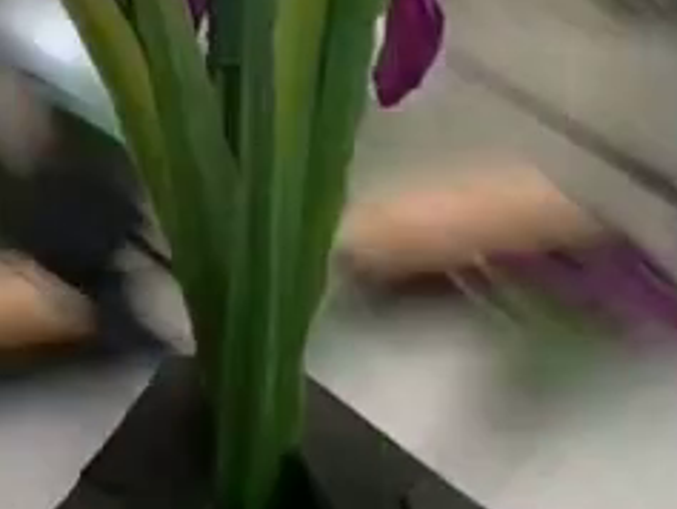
how far behind pixel [247, 70], depth-wise, is pixel [604, 110]?
a) 126.6 cm
b) 304.7 cm
c) 196.4 cm
b)
Depth of pixel [155, 444] from the viewer?
a) 4.3 cm
b) 1.3 cm
c) 2.4 cm
d) 8.0 cm
d)
How far is it from pixel [544, 235] over to pixel [604, 110]?
a) 148.9 cm
b) 250.9 cm
b)
How far is pixel [455, 453] from where the picture was taken?
a) 56.9 cm
b) 13.5 cm
c) 6.6 cm
d) 27.8 cm
a)
Distance to pixel [452, 90] exceeds distance to pixel [112, 418] by how much?
a) 578.6 cm
b) 273.7 cm
c) 129.4 cm
b)
